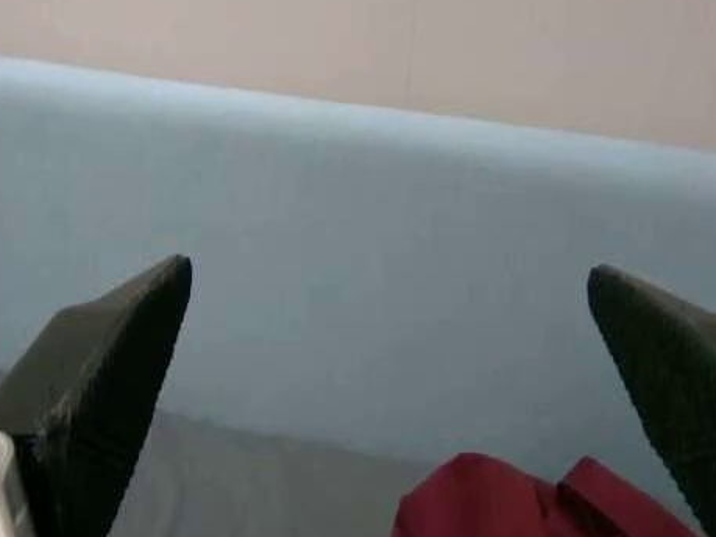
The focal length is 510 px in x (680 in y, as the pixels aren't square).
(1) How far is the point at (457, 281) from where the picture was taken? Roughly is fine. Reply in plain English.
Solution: The point at (457, 281) appears at a camera distance of 0.65 meters.
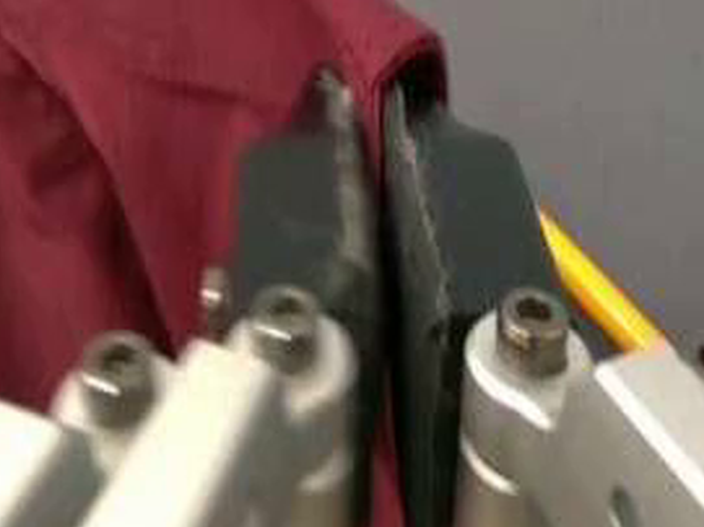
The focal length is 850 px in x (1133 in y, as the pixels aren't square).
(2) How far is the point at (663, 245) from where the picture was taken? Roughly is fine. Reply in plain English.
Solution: The point at (663, 245) appears at a camera distance of 0.30 meters.
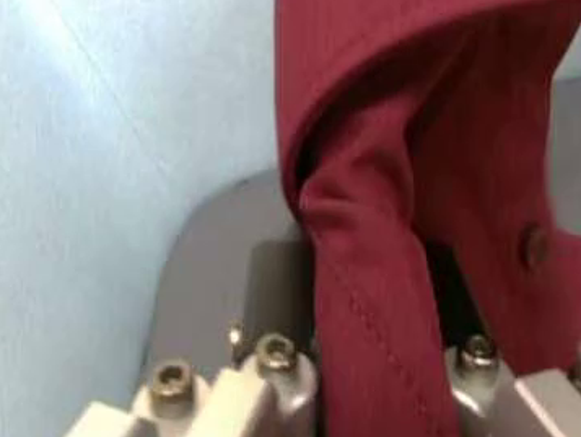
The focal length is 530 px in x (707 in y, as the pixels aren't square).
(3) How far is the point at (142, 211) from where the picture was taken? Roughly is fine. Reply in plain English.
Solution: The point at (142, 211) appears at a camera distance of 0.63 meters.
